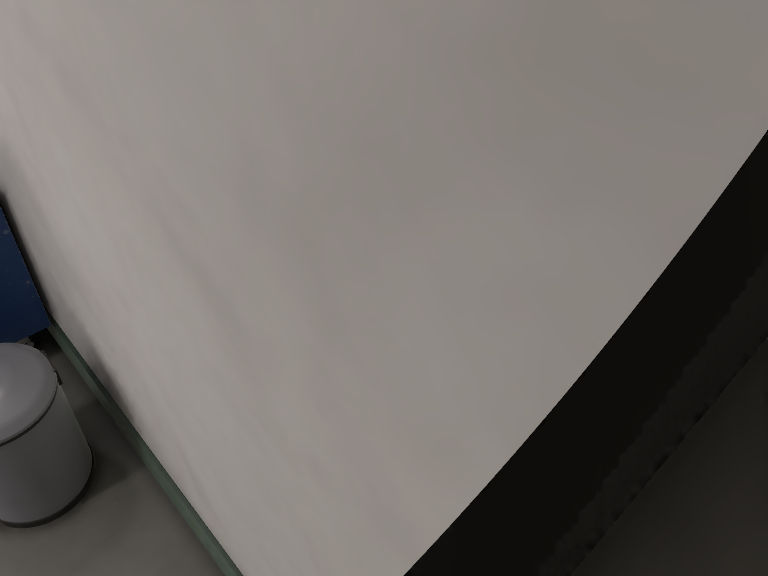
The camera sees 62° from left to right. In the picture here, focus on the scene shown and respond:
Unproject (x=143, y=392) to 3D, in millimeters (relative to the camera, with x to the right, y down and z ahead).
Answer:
(-454, 197, 1216)

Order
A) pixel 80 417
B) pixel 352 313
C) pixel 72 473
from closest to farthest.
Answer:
pixel 352 313 → pixel 72 473 → pixel 80 417

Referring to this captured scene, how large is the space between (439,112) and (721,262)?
0.286m

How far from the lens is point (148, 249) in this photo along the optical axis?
759 millimetres

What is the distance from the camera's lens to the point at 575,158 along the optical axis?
0.255 m

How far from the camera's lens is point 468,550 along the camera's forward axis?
0.024m

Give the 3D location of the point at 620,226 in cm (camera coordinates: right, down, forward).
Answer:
(9.3, -2.4, 25.4)

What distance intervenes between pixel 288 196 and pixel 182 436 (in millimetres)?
806

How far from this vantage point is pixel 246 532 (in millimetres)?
1089

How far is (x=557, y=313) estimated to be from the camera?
302 mm

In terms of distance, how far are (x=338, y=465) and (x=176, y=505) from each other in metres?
1.044

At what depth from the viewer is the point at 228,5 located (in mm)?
392

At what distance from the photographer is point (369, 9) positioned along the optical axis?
0.303 m

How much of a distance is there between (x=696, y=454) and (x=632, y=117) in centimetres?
14.8

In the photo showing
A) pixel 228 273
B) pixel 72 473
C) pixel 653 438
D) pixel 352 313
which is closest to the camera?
pixel 653 438

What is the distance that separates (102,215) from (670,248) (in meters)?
0.774

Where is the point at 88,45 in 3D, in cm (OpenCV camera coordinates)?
(-27.5, -22.6, 60.1)

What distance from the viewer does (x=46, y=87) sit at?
2.526 feet

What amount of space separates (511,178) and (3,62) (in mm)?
856

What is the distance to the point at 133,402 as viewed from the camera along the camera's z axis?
1.360 m

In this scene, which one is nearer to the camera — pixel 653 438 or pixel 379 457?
pixel 653 438

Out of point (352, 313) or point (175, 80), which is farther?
point (175, 80)

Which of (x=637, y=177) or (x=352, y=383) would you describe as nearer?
(x=637, y=177)
